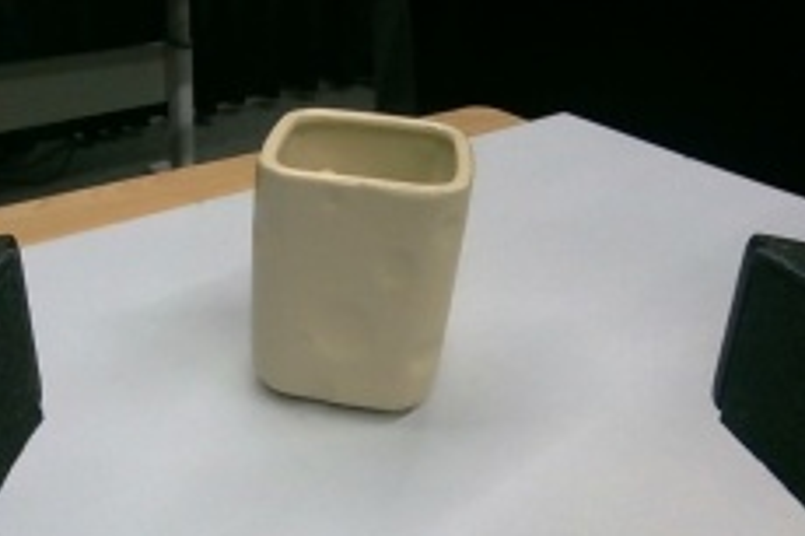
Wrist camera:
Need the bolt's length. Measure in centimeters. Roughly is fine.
This photo doesn't show any bolt.
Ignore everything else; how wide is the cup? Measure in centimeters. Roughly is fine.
8 cm, roughly.
